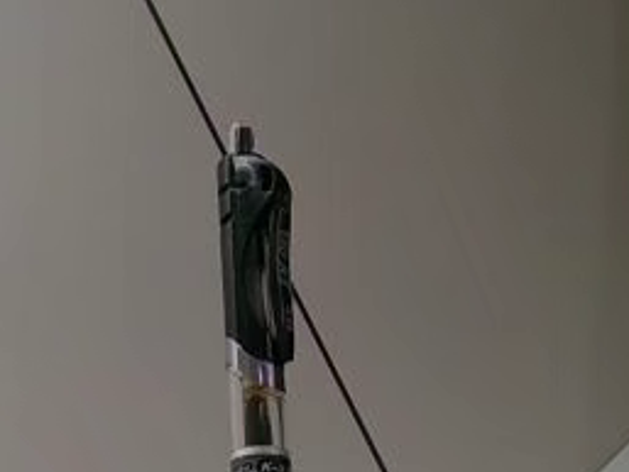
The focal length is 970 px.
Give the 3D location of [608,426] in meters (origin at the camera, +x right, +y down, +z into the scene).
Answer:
(0.220, 0.145, 0.742)

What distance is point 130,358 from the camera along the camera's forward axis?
1.761ft

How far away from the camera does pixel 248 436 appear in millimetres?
169

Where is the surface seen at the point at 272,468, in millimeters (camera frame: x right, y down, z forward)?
(-7, 41, 168)

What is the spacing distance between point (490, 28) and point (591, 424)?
303 millimetres

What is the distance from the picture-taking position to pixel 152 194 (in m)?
0.56

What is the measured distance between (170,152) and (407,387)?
0.22 metres

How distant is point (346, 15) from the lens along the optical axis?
657 millimetres

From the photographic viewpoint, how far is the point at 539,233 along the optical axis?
28.74 inches

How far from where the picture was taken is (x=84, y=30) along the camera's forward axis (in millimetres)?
551

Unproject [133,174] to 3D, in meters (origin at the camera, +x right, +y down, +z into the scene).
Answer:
(-0.105, -0.035, 0.555)

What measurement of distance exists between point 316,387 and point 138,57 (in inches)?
9.01

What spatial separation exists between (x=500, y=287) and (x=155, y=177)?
273 mm

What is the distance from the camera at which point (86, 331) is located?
524 millimetres

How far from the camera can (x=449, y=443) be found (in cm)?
65.5

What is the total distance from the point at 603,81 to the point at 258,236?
66.7 centimetres

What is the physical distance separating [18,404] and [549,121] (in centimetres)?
45.6

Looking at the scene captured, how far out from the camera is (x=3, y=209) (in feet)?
1.67
